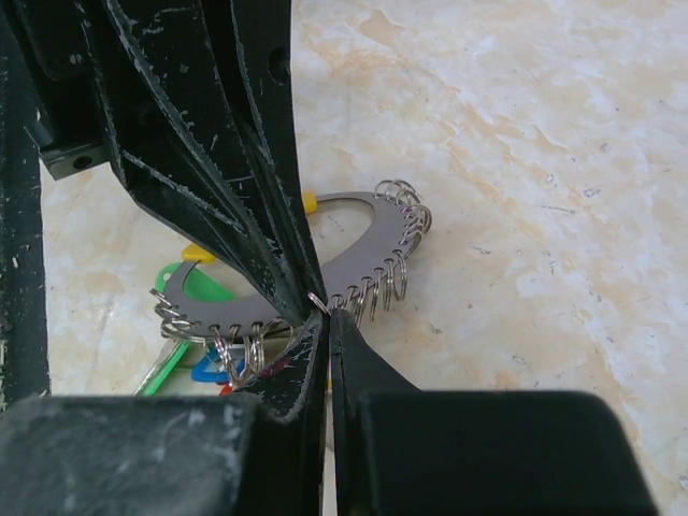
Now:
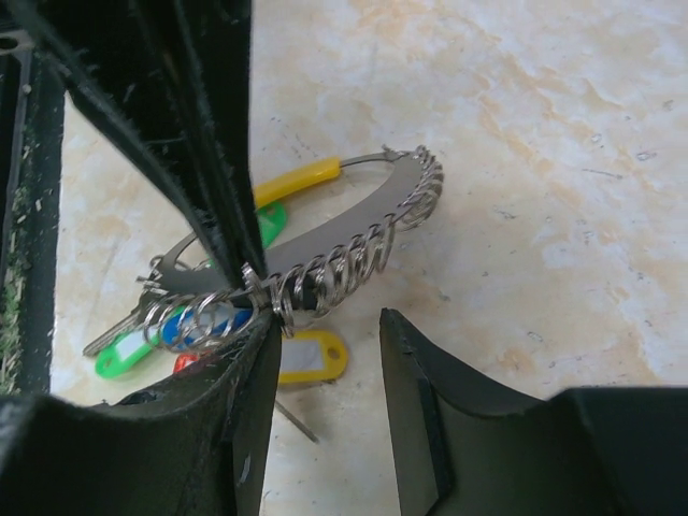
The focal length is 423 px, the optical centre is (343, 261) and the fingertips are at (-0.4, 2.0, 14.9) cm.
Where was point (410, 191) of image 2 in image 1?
[402, 231]
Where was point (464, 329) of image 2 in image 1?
[457, 358]
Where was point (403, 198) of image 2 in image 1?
[400, 237]
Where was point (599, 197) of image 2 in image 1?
[558, 230]
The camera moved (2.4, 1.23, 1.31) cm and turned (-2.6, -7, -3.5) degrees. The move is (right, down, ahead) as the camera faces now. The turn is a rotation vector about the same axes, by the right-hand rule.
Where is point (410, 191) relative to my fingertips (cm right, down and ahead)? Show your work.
Same point in image 1: (402, 231)
Lens distortion: small
With the camera's turn undone = (402, 231) rotated by (2.6, 7, 3.5) degrees = (459, 216)
Disparity in x = 459 − 410 = 49 px
Pixels from centre = 459 − 343 = 116 px
Depth = (focal length × move right − pixels from centre × move ahead) ÷ disparity = (423 × 2.4 − 116 × 1.31) ÷ 49 = (1015.2 − 151.96) ÷ 49 = 863.24 ÷ 49 = 17.6 cm
Right of the camera = (x − centre x) × depth ÷ focal length = (410 − 343) × 17.6 ÷ 423 = 2.8 cm
Down from the camera = (y − centre y) × depth ÷ focal length = (191 − 261) × 17.6 ÷ 423 = -2.9 cm
From the fingertips = (right, down, depth) − fingertips = (2.8, -2.9, 17.6) − (-0.4, 2.0, 14.9) = (3.2, -4.9, 2.7) cm
Between the fingers? no
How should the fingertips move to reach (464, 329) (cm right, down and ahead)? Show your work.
Same point in image 1: (457, 358)
Lens distortion: small
With the camera's turn undone = (457, 358) rotated by (2.6, 7, 3.5) degrees = (507, 350)
Disparity in x = 507 − 464 = 43 px
Pixels from centre = 507 − 343 = 164 px
Depth = (focal length × move right − pixels from centre × move ahead) ÷ disparity = (423 × 2.4 − 164 × 1.31) ÷ 43 = (1015.2 − 214.84) ÷ 43 = 800.36 ÷ 43 = 18.6 cm
Right of the camera = (x − centre x) × depth ÷ focal length = (464 − 343) × 18.6 ÷ 423 = 5.3 cm
Down from the camera = (y − centre y) × depth ÷ focal length = (329 − 261) × 18.6 ÷ 423 = 3.0 cm
From the fingertips = (right, down, depth) − fingertips = (5.3, 3.0, 18.6) − (-0.4, 2.0, 14.9) = (5.7, 1.0, 3.7) cm
Between the fingers? no
